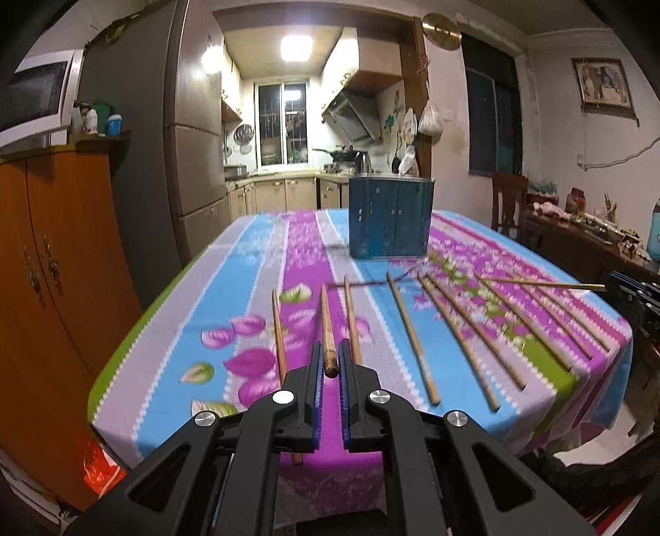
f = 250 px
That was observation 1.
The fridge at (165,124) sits 64 centimeters from the camera.
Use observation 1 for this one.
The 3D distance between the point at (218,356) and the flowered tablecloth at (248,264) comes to 23 centimeters.
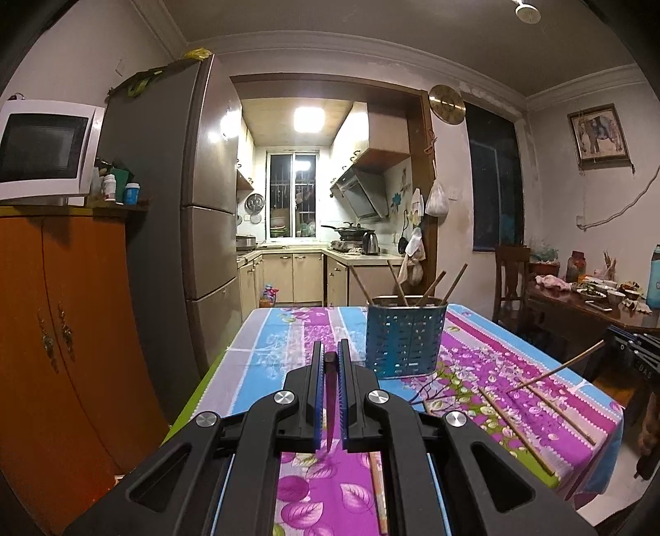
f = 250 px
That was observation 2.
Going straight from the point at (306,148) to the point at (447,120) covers 243 centimeters.
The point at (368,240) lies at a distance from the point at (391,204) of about 47 centimeters.
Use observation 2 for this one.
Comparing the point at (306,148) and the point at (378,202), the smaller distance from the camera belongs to the point at (378,202).
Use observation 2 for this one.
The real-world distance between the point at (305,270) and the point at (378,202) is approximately 134 centimeters.
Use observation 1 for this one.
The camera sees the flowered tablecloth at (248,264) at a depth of 43 centimeters.
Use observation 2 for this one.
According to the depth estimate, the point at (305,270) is 330 centimeters from the camera.
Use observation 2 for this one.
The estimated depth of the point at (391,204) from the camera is 239 centimeters.
